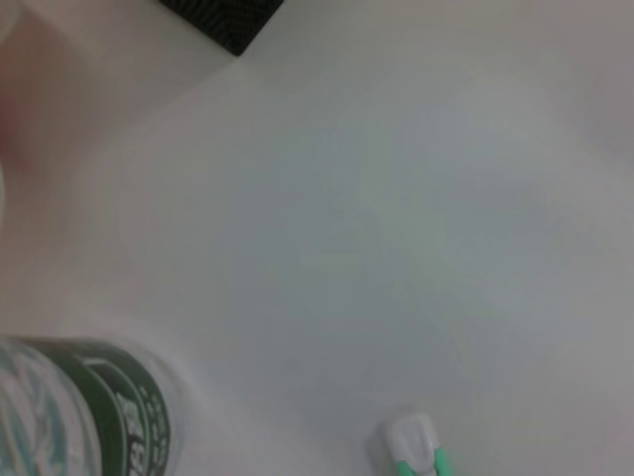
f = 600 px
(1) Is distance camera to the spot at pixel x=614, y=434 smaller than 80 millimetres?
Solution: No.
(2) Is distance camera to the spot at pixel x=508, y=133 smaller than 290 millimetres?
Solution: Yes.
(3) Is distance camera to the spot at pixel x=301, y=90 smaller than 400 millimetres?
Solution: Yes.
(4) Is distance camera to the spot at pixel x=454, y=398 smaller than 300 millimetres?
Solution: Yes.
(5) Is distance camera to the spot at pixel x=296, y=168 smaller than 300 millimetres?
Solution: Yes.
(6) Is distance camera to the spot at pixel x=277, y=201 smaller than 400 millimetres?
Solution: Yes.
(7) Let me know the depth of the spot at pixel x=286, y=117. Roughly is fine.
Solution: Roughly 220 millimetres from the viewpoint.
